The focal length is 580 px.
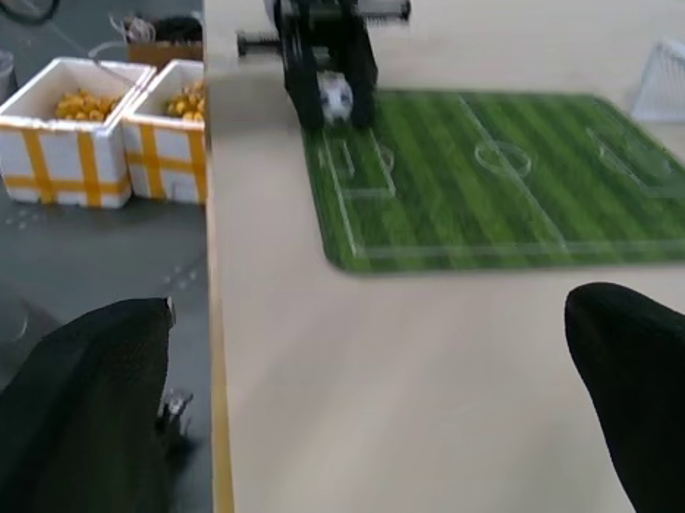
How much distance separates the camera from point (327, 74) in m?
0.34

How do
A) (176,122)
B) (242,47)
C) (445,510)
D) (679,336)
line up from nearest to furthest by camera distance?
(679,336) < (445,510) < (242,47) < (176,122)

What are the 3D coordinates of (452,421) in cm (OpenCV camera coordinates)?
(3.6, 5.4, 18.7)

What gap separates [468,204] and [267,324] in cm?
12.9

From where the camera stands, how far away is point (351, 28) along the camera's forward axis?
341 millimetres

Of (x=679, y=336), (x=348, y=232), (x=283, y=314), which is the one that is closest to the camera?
(x=679, y=336)

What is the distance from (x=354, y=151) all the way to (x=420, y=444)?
188 millimetres

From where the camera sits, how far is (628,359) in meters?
0.08

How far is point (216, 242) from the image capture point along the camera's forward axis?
0.839 feet

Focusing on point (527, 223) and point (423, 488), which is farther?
point (527, 223)

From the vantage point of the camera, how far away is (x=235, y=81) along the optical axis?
0.39 meters

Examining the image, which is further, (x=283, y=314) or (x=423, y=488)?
(x=283, y=314)

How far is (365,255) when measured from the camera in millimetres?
254

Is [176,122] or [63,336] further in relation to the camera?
[176,122]

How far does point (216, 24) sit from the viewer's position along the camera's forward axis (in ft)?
1.57

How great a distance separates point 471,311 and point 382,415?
65 millimetres

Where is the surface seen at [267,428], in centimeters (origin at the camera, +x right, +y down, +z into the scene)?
(-2.4, 5.4, 18.1)

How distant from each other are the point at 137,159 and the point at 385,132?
1.13m

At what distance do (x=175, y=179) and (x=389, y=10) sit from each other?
3.664 ft

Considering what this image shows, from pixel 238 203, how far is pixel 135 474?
0.21 m

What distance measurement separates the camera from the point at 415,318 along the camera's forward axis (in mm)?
226

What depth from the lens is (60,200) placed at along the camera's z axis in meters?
1.38

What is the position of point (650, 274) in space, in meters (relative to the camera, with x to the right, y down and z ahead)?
(0.140, 0.008, 0.259)
